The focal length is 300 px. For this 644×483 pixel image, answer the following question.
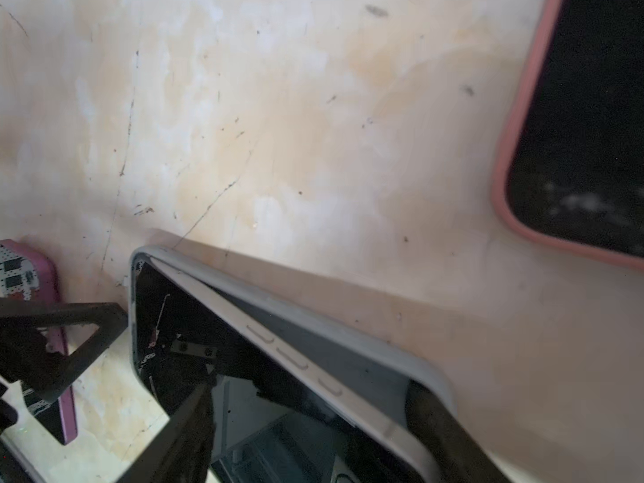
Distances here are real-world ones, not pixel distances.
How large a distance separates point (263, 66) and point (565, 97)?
8.6cm

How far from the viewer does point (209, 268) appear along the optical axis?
12.9 cm

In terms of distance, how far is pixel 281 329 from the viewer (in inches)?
4.37

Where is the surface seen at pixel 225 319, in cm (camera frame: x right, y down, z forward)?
(-3.5, 2.6, 10.7)

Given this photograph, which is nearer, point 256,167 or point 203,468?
point 203,468

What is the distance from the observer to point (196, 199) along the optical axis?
0.127 metres

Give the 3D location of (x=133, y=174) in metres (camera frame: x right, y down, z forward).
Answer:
(-0.094, -0.031, 0.143)

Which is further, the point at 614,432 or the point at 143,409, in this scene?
the point at 143,409

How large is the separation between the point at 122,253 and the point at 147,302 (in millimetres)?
43

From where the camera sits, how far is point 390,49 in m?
0.084

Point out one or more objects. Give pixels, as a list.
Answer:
- purple-cased phone (59, 342)

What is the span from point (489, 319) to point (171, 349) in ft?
0.402

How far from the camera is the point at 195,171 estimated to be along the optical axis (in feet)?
0.409

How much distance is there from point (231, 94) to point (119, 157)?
0.078 meters

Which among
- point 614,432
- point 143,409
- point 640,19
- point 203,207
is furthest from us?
point 143,409

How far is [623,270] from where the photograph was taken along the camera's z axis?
0.241 feet

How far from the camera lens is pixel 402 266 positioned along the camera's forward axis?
9.5 cm

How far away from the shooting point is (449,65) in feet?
0.261
